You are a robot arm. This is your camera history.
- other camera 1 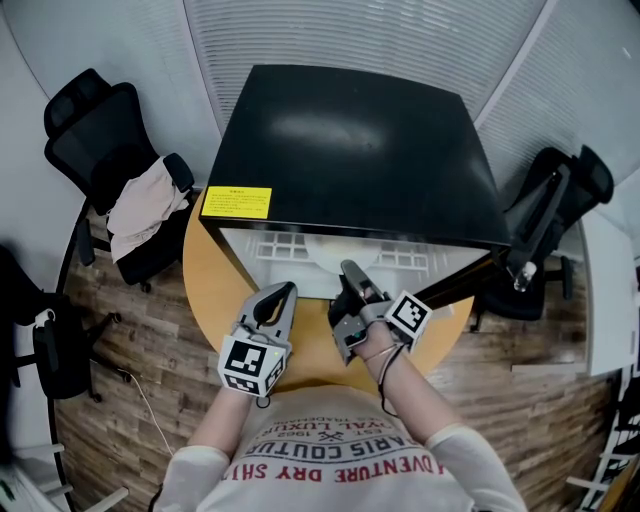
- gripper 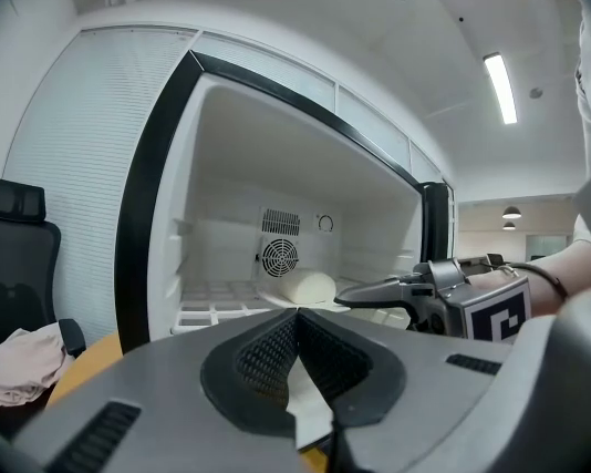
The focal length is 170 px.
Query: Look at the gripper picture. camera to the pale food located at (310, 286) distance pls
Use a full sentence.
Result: The range from the camera to the pale food located at (310, 286) is 20.1 cm.
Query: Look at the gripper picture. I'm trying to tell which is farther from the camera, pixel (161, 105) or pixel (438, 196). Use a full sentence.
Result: For pixel (161, 105) versus pixel (438, 196), the deeper object is pixel (438, 196).
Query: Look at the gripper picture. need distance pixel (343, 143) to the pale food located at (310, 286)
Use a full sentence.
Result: The segment joining pixel (343, 143) and the pale food located at (310, 286) has a length of 16.6 cm.
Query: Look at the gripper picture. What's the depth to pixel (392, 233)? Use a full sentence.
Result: The distance between the lens and pixel (392, 233) is 30.8 cm.
